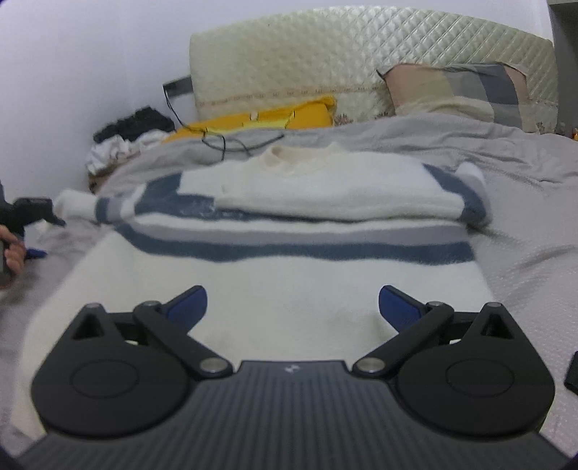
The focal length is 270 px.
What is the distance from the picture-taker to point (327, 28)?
0.87 meters

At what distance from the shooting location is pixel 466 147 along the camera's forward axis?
0.52 meters

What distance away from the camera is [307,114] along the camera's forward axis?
820 millimetres

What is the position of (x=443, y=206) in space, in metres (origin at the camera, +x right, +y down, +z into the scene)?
(0.181, -0.022, 0.287)

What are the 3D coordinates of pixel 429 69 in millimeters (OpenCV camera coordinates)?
(505, -580, 782)

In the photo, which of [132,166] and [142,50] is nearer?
[132,166]

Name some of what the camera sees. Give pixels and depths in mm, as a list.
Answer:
- grey bedspread (524,224): 265 mm
- white sweater (289,231): 304 mm

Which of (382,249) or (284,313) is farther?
(382,249)

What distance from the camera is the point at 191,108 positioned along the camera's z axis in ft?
3.85

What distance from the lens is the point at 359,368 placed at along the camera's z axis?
0.06 metres

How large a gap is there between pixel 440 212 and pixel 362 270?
0.14 m

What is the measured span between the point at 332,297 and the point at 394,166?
0.979 feet

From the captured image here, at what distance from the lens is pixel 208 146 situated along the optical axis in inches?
24.90

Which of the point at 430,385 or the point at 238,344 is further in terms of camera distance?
the point at 238,344

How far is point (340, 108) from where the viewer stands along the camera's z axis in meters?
1.01

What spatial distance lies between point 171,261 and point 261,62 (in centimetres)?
101.1

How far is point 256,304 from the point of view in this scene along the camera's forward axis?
206mm

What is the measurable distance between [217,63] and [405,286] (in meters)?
1.17
